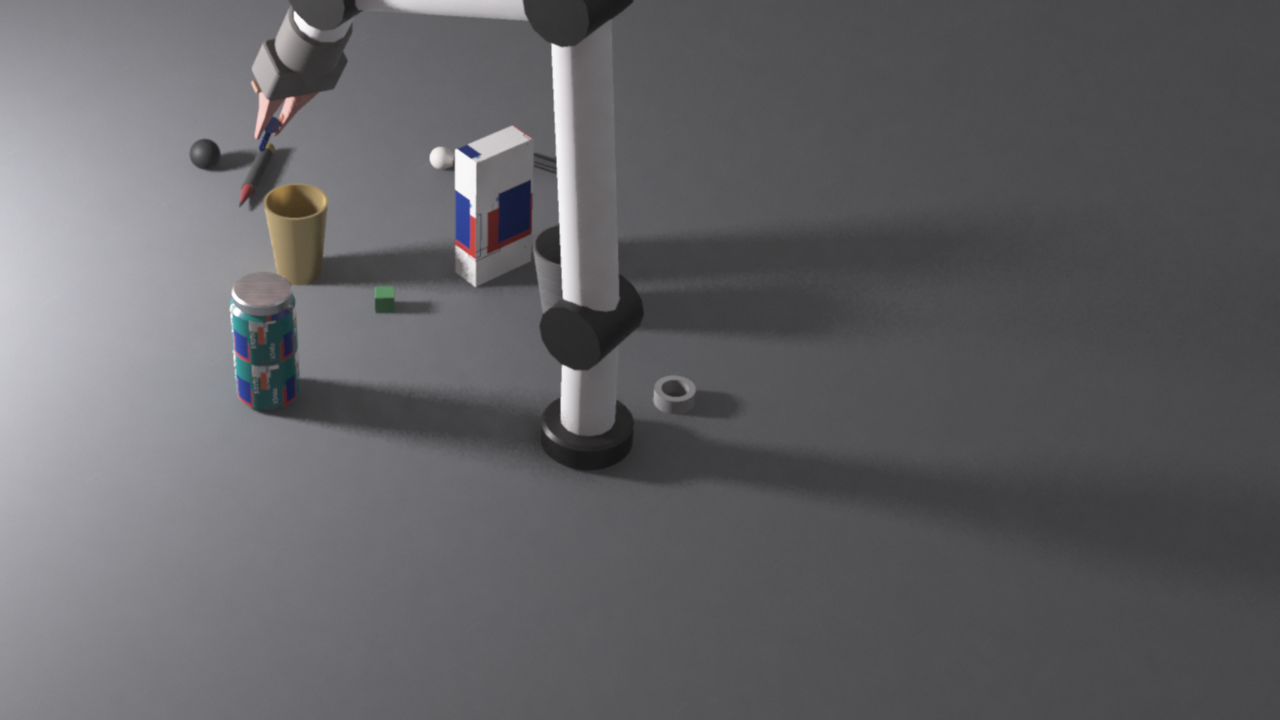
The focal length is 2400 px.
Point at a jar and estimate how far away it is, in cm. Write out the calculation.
Pixel: (265, 341)
Edge pixels: (261, 272), (269, 410)
Size in pixels = √((269 − 261)² + (410 − 272)²) = 138 px
Actual size ≈ 16.0 cm
Depth = focal length × actual size / size in pixels = 2400 × 16.0 / 138 = 278.3 cm
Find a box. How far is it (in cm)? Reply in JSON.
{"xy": [494, 205], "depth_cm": 289.1}
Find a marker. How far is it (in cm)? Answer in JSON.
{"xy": [256, 172], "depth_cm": 308.8}
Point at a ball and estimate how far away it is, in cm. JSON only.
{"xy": [205, 154], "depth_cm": 309.0}
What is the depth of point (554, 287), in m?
2.849
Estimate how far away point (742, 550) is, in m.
2.589
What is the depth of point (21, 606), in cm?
247.1
